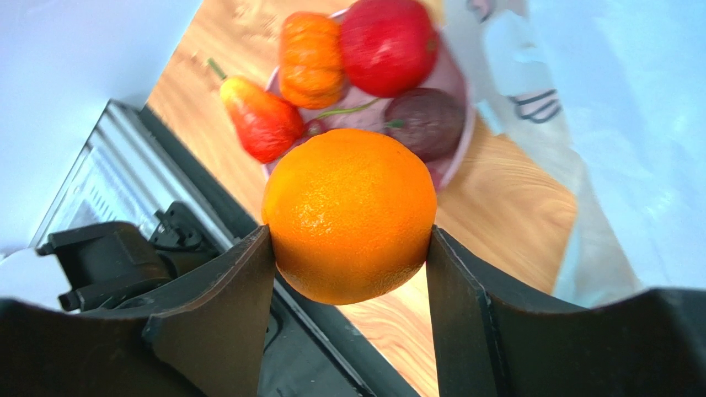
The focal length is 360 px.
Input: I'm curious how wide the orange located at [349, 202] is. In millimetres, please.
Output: Just about 64 mm.
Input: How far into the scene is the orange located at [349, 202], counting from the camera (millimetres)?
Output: The depth is 122 mm.
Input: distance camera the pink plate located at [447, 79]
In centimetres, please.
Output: It's roughly 28.9 cm from the lens.
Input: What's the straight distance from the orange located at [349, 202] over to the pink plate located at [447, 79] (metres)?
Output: About 0.209 m apart.
